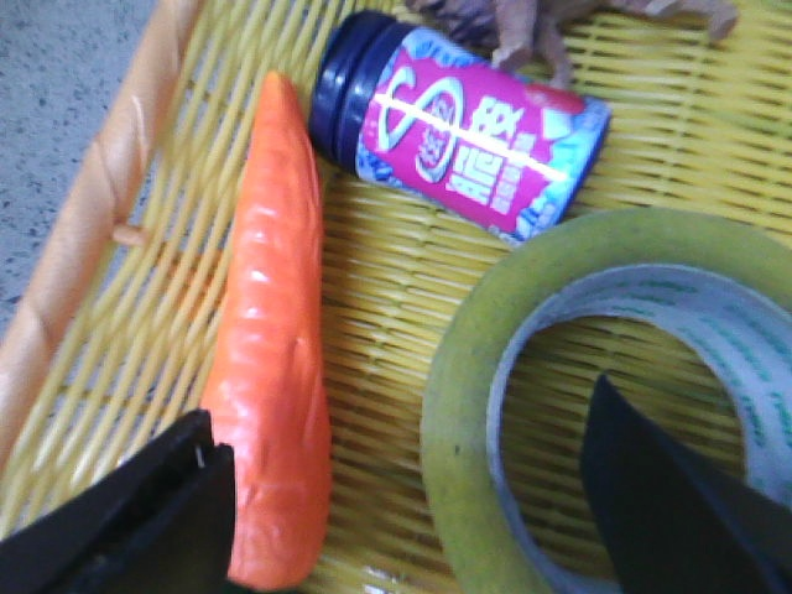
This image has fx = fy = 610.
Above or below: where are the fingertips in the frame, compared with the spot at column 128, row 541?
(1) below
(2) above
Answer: 2
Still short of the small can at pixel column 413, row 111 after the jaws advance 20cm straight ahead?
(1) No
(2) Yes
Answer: 1
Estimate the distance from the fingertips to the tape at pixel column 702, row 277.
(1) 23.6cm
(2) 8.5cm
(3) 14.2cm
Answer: 2
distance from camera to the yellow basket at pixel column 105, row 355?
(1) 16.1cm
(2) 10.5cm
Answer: 1
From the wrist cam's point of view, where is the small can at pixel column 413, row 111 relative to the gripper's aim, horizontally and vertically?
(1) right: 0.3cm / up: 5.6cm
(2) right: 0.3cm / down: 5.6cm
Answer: 1
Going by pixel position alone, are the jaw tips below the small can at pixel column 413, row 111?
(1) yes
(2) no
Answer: 1
